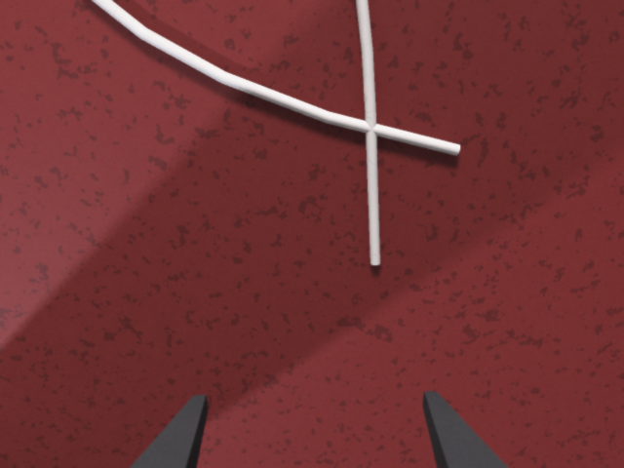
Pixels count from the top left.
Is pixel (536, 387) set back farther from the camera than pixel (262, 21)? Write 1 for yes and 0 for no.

1

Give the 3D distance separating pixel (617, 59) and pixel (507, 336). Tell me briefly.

In the real scene, pixel (617, 59) and pixel (507, 336) are separated by 4.8 inches, point to point.

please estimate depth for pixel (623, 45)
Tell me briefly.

From where the picture was taken, pixel (623, 45) is about 7.6 inches away.

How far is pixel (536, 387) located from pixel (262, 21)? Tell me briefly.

The distance from pixel (536, 387) to pixel (262, 21) is 8.1 inches.

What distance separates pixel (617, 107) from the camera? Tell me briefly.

In this image, the depth of pixel (617, 107) is roughly 8.0 inches.

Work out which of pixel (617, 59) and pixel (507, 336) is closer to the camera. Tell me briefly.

Looking at pixel (617, 59) and pixel (507, 336), what sits nearer the lens is pixel (617, 59).

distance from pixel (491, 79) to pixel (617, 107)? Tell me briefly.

The distance separating pixel (491, 79) and pixel (617, 107) is roughly 2.0 inches.

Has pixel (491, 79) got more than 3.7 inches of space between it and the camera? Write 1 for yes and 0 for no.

1

